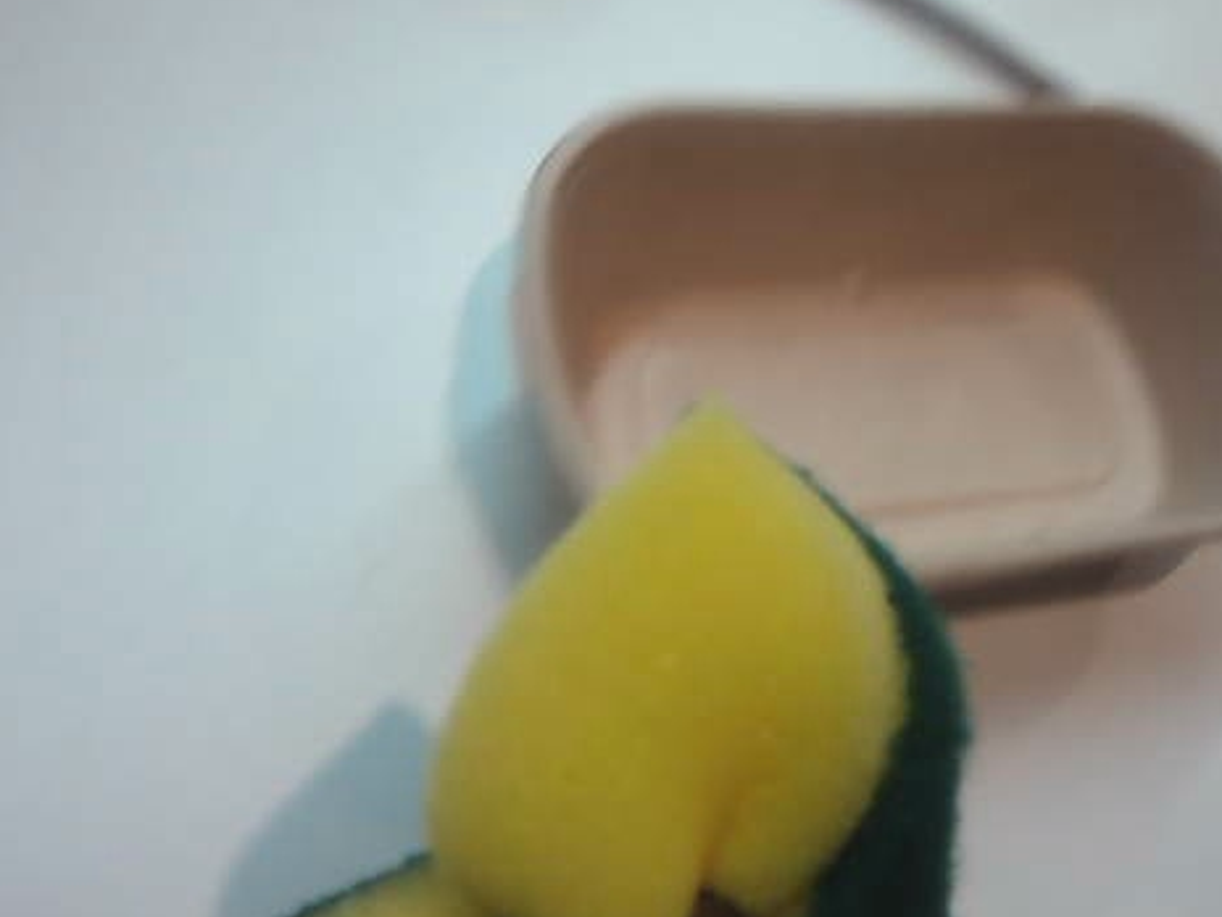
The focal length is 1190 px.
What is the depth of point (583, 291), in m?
0.262
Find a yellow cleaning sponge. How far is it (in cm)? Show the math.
Location: (678, 712)
Edge pixels: (485, 908), (860, 545)
Span in pixels = √((860 − 485)² + (908 − 545)²) = 522 px
Actual span ≈ 4.3 cm
Depth = focal length × actual span ÷ span in pixels = 1190 × 4.3 ÷ 522 = 9.8 cm
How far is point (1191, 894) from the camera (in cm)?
26.2
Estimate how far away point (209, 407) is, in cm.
24.4
